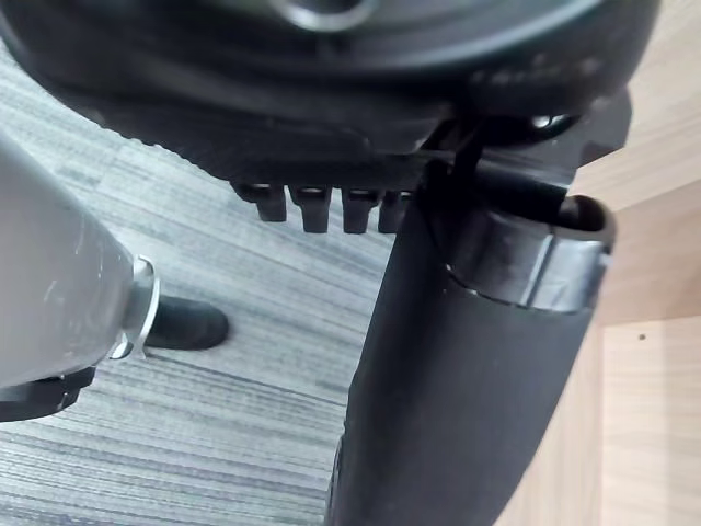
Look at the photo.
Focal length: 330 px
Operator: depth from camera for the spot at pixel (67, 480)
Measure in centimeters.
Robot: The depth is 39.3 centimeters.
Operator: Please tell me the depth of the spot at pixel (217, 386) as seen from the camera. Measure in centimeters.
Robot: Approximately 48.0 centimeters.
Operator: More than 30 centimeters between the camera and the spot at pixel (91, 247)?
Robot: no
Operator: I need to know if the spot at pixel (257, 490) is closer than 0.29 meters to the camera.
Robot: no
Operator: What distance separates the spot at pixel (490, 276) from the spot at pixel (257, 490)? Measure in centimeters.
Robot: It comes to 54.9 centimeters.
